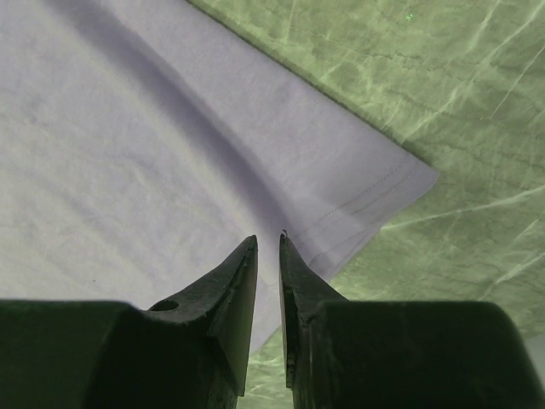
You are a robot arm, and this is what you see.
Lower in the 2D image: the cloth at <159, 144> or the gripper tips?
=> In the 2D image, the gripper tips appear lower than the cloth at <159, 144>.
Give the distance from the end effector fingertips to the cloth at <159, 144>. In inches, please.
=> Close to 3.5 inches.
